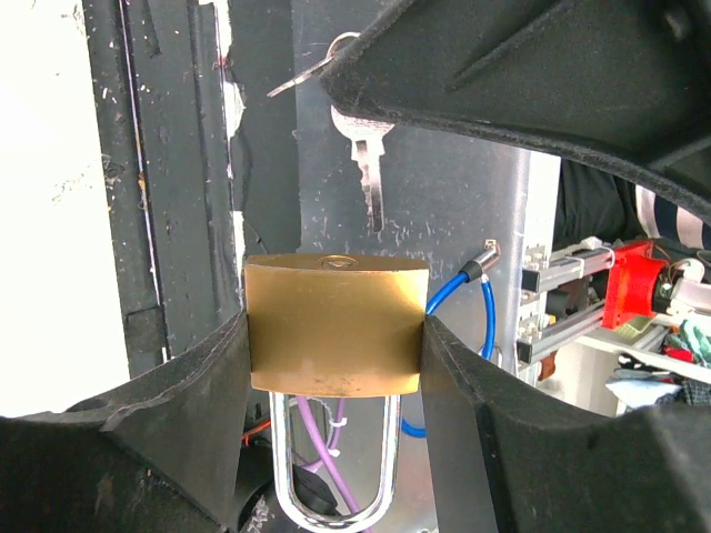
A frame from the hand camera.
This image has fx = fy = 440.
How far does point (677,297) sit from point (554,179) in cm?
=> 35.6
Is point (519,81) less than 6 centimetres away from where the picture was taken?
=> no
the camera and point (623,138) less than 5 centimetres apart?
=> no
